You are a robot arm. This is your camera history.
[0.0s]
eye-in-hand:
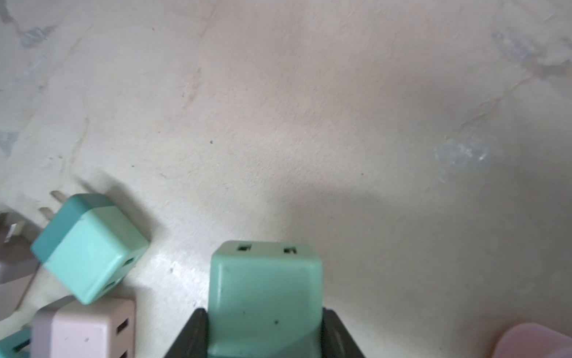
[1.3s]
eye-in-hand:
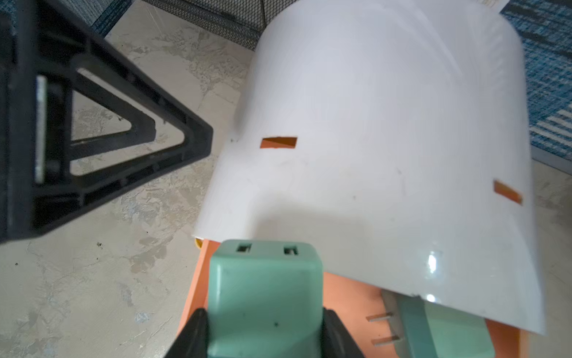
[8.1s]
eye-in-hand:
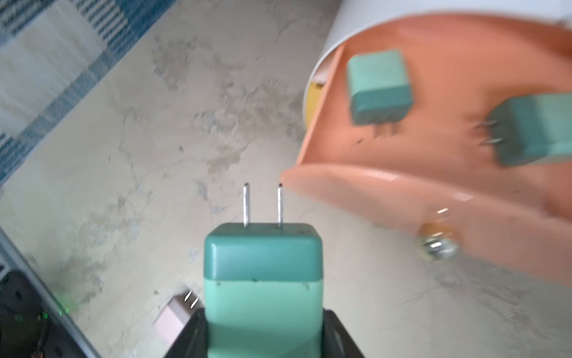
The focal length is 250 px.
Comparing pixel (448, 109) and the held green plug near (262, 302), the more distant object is pixel (448, 109).
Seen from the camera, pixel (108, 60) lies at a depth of 52.5 cm.
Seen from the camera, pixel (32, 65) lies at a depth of 41.8 cm.
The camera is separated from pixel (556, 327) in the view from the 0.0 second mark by 14.8 cm.
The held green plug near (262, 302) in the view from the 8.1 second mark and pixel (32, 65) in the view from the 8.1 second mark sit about 61.7 cm from each other.
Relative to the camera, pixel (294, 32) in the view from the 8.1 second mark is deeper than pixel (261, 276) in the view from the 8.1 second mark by 40.7 cm.
